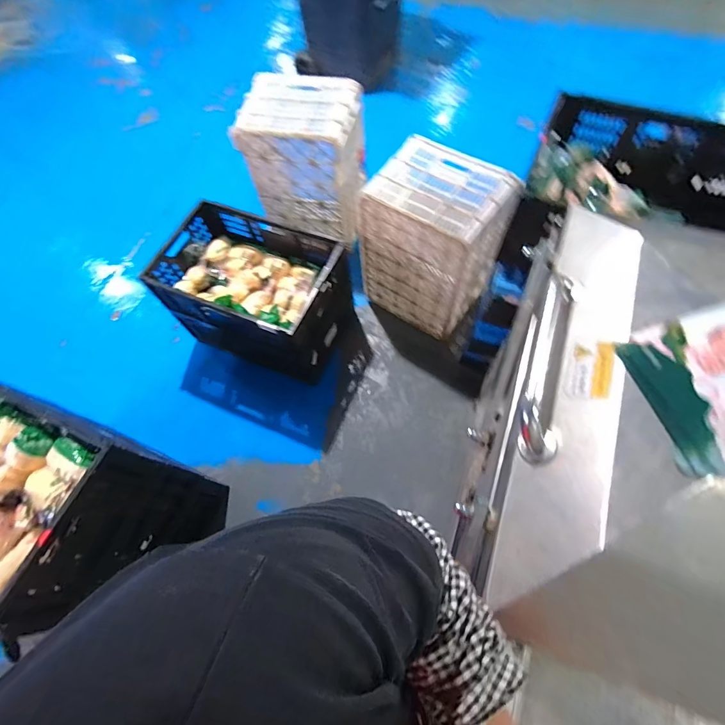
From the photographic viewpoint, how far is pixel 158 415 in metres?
1.664

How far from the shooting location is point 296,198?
159.8 cm

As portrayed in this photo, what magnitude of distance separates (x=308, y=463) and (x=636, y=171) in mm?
1385

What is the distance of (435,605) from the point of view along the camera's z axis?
290 millimetres

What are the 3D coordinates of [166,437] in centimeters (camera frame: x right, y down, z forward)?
(-83.6, 31.9, 162.8)

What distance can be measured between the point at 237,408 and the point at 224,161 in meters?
1.766

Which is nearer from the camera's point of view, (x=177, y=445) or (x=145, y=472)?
(x=145, y=472)

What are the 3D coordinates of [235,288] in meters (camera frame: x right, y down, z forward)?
(-0.446, -0.259, 1.337)

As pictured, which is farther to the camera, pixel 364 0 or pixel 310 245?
pixel 364 0

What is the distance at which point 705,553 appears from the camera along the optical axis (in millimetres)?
429

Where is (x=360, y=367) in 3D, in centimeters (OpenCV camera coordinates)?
(-0.7, 2.0, 159.9)

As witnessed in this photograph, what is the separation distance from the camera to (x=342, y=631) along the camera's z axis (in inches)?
6.35

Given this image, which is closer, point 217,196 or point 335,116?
point 335,116

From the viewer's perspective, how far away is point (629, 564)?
0.440 metres

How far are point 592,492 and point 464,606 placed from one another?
25.9 cm

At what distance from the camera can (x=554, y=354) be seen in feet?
1.893

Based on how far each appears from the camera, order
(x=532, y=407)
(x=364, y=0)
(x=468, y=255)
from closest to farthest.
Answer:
(x=532, y=407) → (x=468, y=255) → (x=364, y=0)

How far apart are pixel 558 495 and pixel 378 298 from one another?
128.2 centimetres

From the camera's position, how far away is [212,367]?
5.400 feet

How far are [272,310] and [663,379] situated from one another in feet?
3.433

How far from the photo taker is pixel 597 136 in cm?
99.0

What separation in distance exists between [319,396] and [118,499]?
30.86 inches

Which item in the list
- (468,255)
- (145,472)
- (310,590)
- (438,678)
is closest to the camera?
(310,590)
